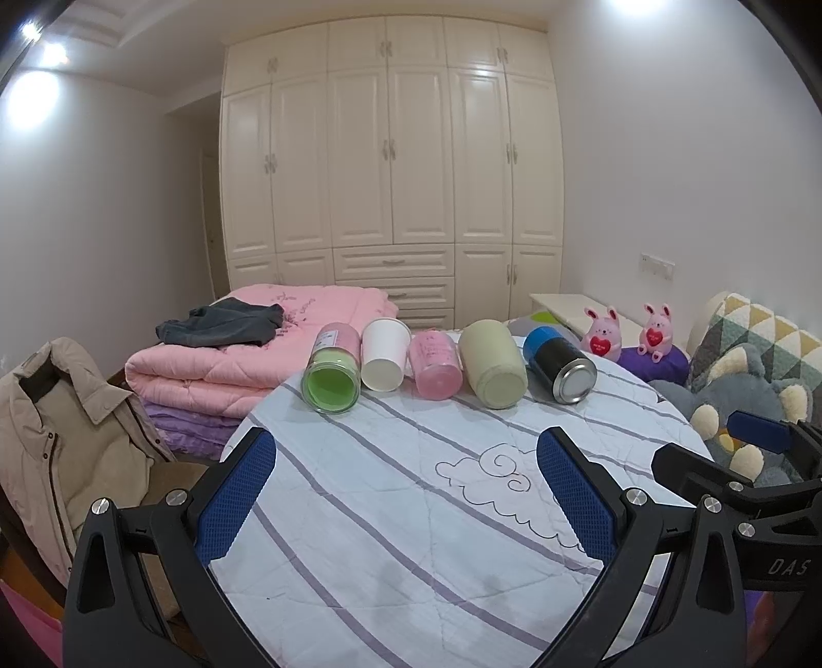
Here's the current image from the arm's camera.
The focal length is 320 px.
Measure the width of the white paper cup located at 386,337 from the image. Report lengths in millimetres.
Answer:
57
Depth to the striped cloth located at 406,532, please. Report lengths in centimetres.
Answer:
20.5
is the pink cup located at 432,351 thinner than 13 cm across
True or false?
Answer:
true
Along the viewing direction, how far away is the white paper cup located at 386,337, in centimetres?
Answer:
41.4
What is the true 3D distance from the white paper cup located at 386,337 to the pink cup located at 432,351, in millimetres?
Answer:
69
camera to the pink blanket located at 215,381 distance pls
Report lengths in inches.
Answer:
33.2
